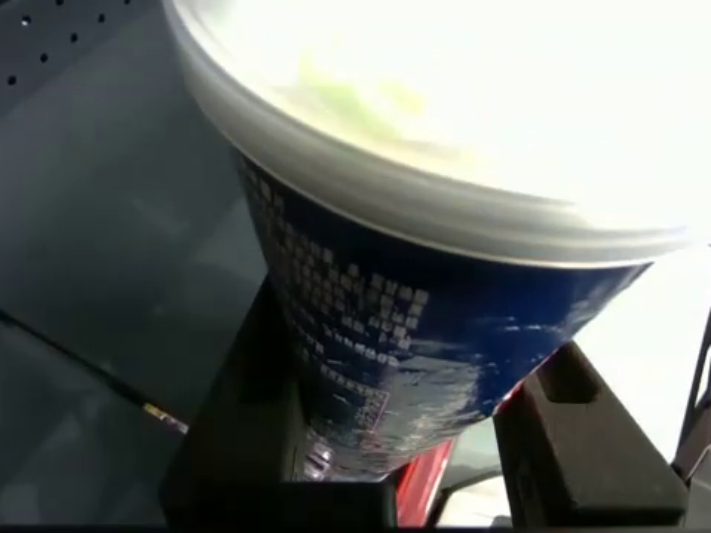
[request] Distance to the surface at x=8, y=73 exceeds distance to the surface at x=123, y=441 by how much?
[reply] 7.5 centimeters
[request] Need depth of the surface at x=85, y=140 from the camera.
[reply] 28.9 centimeters
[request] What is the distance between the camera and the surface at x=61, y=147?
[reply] 28.4 centimeters
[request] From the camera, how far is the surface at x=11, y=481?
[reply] 19.7 centimeters
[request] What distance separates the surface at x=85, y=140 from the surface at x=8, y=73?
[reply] 5.7 centimeters
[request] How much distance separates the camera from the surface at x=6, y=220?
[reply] 25.5 centimeters
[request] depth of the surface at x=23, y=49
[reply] 28.9 centimeters
